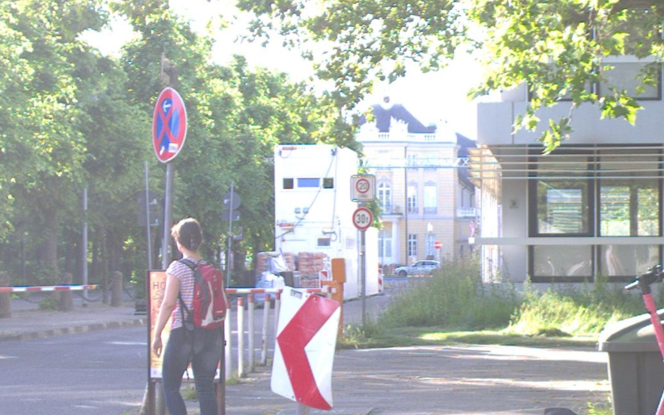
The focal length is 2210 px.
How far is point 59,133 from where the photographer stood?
177 ft

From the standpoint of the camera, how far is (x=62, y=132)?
177 feet

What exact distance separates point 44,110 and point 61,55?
18.1 ft

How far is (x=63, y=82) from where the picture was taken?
53933 millimetres

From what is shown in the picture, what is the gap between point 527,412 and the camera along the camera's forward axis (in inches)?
765

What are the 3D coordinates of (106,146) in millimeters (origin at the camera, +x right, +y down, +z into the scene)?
(-5496, -1468, 53995)

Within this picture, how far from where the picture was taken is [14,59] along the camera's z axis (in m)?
46.0

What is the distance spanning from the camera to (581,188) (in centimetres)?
4567

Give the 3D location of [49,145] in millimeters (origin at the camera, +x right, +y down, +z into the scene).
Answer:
(-6245, -1361, 49092)

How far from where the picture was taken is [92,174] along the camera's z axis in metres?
54.6

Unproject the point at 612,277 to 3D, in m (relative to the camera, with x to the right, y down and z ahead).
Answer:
(5.72, 1.41, 44.80)

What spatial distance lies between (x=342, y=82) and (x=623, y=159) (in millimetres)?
11834

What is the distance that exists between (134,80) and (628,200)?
20390 mm

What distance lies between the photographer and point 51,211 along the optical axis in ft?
200

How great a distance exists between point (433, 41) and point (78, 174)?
2876 cm

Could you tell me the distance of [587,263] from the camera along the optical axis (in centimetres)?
4561
